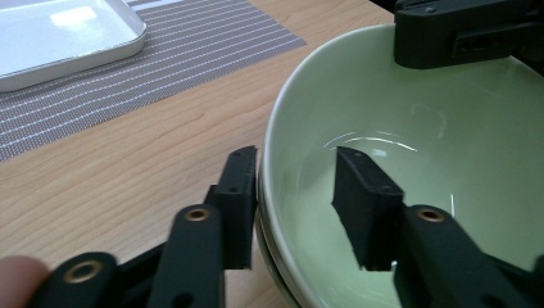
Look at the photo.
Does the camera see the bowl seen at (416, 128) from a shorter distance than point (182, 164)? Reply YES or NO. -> YES
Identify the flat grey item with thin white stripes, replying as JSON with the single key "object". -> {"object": "placemat"}
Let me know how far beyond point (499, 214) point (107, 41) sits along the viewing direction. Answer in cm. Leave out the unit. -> 13.7
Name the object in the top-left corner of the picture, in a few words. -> a white tray
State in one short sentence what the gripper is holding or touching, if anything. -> The gripper's jaws are on either side of the rim of a green bowl.
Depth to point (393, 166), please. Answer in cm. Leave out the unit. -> 16.7
